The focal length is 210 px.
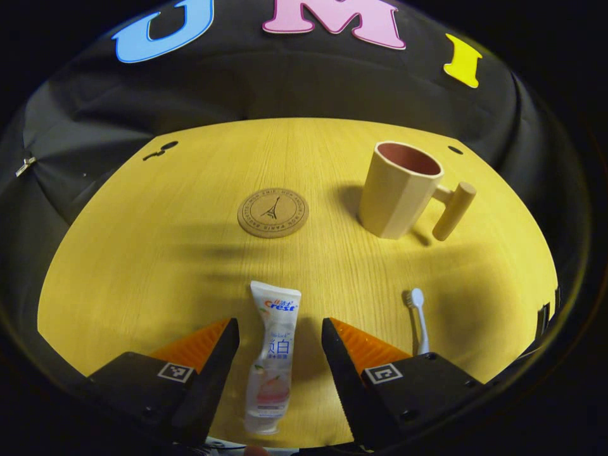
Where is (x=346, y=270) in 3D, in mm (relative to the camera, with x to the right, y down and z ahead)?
(46, 51, 211)

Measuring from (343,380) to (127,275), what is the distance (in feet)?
0.891

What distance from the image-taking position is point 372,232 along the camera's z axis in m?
0.245

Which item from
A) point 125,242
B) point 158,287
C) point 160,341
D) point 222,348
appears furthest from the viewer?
point 125,242

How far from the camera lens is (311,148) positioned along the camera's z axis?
388 millimetres

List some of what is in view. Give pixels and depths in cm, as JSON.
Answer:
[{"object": "white toothbrush", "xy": [418, 298], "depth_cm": 17.9}, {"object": "round cork coaster", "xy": [273, 213], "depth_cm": 26.1}, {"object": "beige cup", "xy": [401, 190], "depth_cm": 17.6}, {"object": "white toothpaste tube", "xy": [272, 354], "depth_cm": 12.6}, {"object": "yellow desktop", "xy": [182, 253], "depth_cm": 21.3}]

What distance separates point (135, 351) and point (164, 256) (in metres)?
0.142

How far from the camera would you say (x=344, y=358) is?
0.295 feet

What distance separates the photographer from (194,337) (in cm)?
9.8

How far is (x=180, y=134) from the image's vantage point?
18.77 inches

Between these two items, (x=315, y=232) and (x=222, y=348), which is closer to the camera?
(x=222, y=348)

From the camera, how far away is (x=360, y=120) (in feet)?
1.690

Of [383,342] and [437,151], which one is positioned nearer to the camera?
[383,342]

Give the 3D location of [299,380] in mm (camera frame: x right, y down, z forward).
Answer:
(1, 151, 131)

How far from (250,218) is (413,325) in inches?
9.52

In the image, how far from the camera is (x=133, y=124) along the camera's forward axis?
0.394 meters

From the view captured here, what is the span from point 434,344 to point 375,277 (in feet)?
0.378

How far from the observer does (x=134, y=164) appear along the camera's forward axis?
374 millimetres
